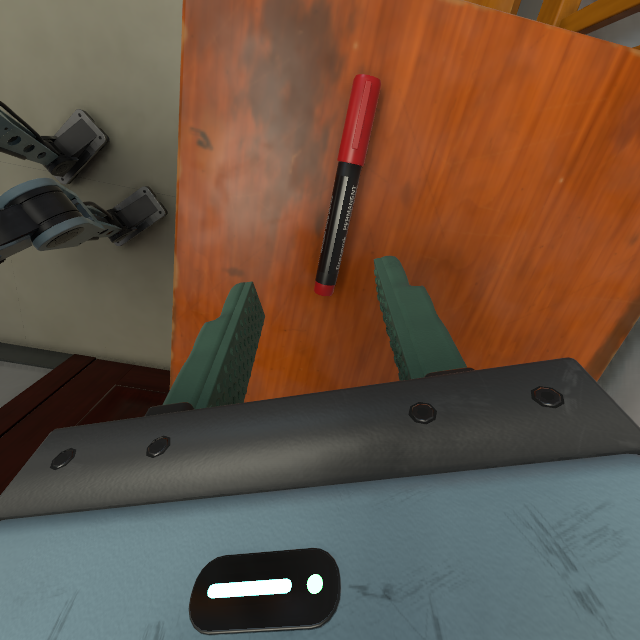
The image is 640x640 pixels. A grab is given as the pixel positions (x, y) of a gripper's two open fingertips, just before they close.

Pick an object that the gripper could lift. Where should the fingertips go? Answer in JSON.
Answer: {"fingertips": [[315, 192], [368, 204]]}

